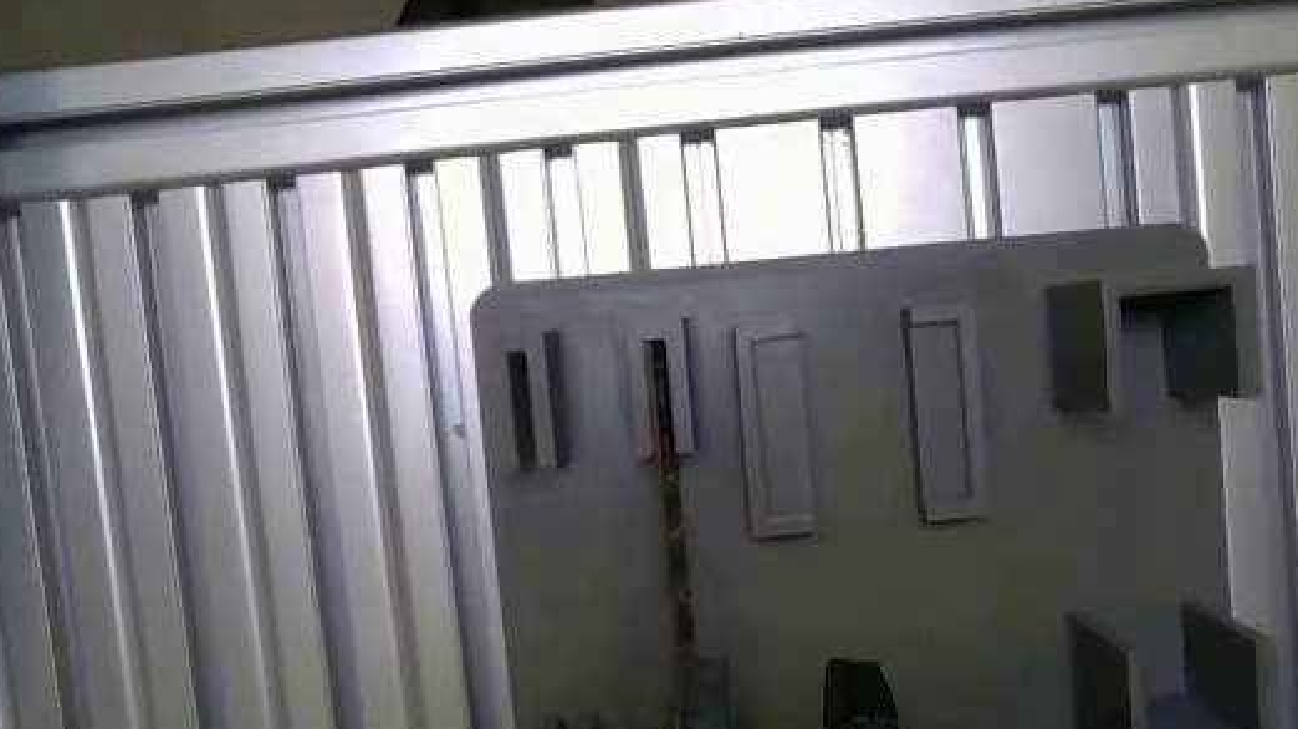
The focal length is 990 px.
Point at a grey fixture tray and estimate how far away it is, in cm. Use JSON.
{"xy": [951, 449], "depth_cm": 26.8}
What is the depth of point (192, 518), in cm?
28.3
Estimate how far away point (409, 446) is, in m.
0.282
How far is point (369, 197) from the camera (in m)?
0.279
